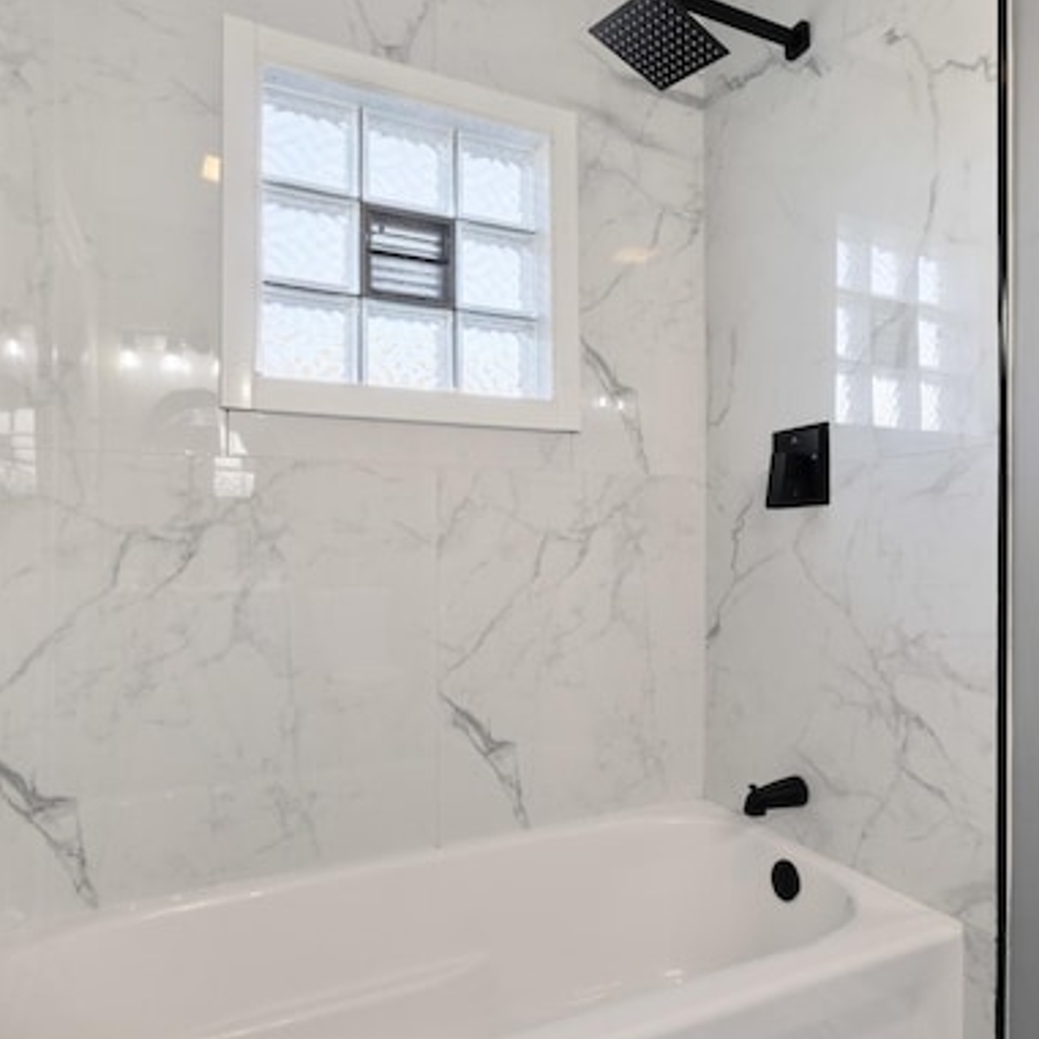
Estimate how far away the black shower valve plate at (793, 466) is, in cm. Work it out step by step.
Edge pixels: (798, 426), (797, 508)
Actual size ≈ 17.5 cm
Apparent size = √((798 − 797)² + (508 − 426)²) = 82 px
Focal length ≈ 780 px
Depth = focal length × actual size / apparent size = 780 × 17.5 / 82 = 166.5 cm
